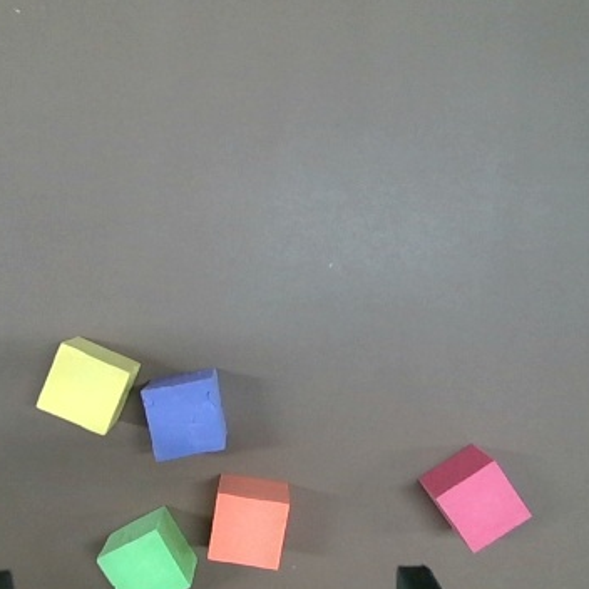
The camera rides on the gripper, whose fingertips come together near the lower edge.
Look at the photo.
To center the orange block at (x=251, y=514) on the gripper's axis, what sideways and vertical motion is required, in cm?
right: 1.6 cm, down: 13.0 cm

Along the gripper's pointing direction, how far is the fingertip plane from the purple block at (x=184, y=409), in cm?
37.0 cm

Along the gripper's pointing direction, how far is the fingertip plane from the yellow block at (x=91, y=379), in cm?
37.1 cm

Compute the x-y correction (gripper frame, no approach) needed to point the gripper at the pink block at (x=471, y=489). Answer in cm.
right: 19.9 cm, down: 10.7 cm

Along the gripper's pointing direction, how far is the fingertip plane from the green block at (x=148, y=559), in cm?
36.8 cm

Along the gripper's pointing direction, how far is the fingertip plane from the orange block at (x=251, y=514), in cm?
36.7 cm

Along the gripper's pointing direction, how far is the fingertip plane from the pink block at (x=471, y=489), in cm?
36.3 cm

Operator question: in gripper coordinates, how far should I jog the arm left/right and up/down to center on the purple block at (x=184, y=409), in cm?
left: 3.9 cm, down: 4.0 cm

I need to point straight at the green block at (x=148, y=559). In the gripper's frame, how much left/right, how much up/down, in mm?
left: 72 mm, down: 170 mm

